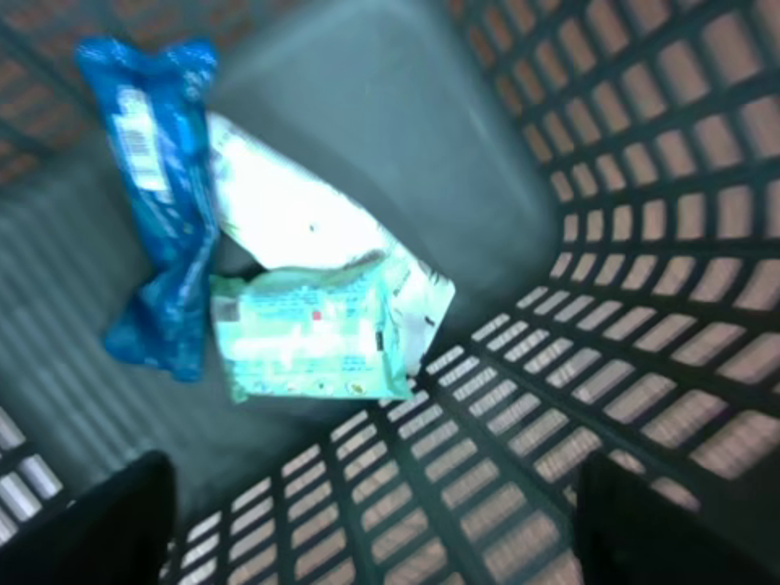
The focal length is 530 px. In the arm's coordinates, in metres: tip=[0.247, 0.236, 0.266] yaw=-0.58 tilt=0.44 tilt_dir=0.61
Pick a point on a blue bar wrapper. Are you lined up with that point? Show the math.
Blue bar wrapper: at (147, 86)
Where the gripper would land: (304, 336)
Offset right in the image ≈ -0.076 m
Offset up in the image ≈ 0.123 m
Image right, in the arm's axes = (cos(yaw), sin(yaw)) = (cos(-0.58), sin(-0.58)) = (0.836, -0.548)
Image up, in the arm's axes = (-sin(yaw), cos(yaw)) = (0.548, 0.836)
Move = offset right * image right + offset up * image up = -0.076 * (0.836, -0.548) + 0.123 * (0.548, 0.836) = (0.004, 0.144) m
Goal = tip + move = (0.247, 0.236) + (0.004, 0.144) = (0.251, 0.380) m
Length of the move = sqrt(0.004^2 + 0.144^2) = 0.144 m
Lined up (within 0.02 m)? 0.144 >= 0.02, so no
